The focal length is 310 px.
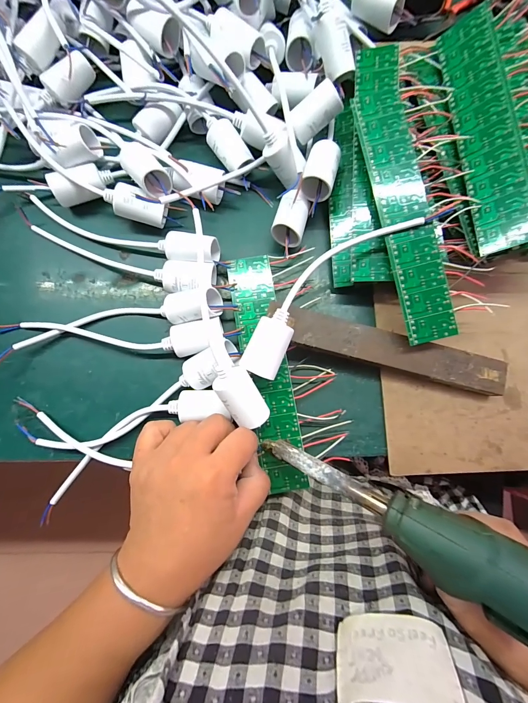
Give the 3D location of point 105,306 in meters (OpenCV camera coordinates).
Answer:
(-0.147, -0.042, 0.287)

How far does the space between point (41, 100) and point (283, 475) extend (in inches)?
15.92

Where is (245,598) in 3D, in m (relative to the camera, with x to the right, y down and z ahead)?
(-0.011, 0.153, 0.191)

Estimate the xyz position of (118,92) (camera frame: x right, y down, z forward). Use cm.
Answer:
(-13.5, -24.1, 28.6)

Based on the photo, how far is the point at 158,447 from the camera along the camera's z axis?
228mm

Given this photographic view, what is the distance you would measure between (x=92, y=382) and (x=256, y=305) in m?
0.164

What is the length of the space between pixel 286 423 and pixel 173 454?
0.096 meters

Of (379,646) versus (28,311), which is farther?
(28,311)

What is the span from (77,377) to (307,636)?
0.855 ft

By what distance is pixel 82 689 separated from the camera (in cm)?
18.0

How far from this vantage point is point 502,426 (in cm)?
27.3

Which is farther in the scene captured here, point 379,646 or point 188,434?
point 188,434

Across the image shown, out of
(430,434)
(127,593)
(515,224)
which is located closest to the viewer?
(127,593)

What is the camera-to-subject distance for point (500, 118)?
0.782ft

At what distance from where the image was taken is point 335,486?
0.206m

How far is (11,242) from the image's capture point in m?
0.295

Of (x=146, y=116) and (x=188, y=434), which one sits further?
(x=146, y=116)

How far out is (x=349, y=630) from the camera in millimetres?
172

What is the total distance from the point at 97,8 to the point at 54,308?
0.278 metres

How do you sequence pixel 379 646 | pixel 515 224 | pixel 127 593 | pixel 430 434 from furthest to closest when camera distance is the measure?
pixel 430 434 → pixel 515 224 → pixel 127 593 → pixel 379 646

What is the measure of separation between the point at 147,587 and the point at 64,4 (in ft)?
1.559

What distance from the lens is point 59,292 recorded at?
0.287 m

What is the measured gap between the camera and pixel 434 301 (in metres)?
0.248
